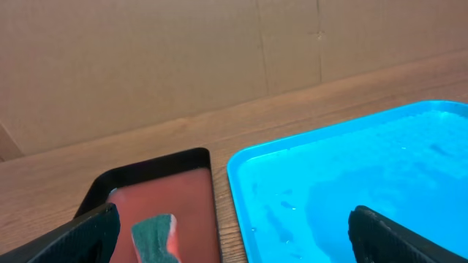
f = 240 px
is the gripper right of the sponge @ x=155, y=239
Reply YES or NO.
YES

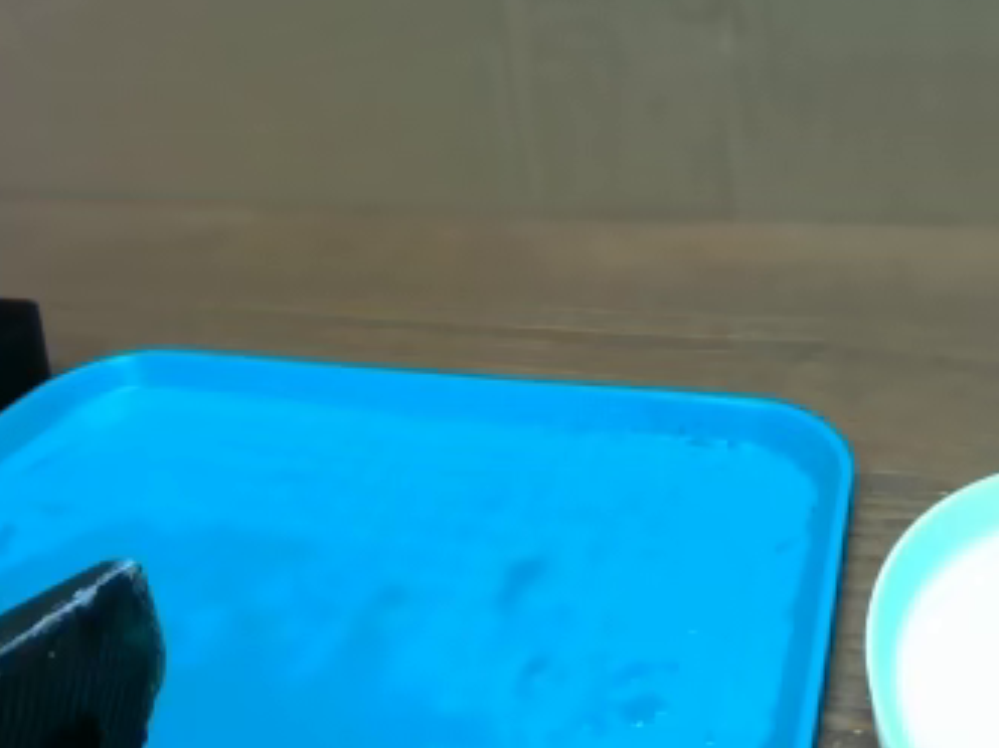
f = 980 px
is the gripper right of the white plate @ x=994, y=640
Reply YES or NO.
NO

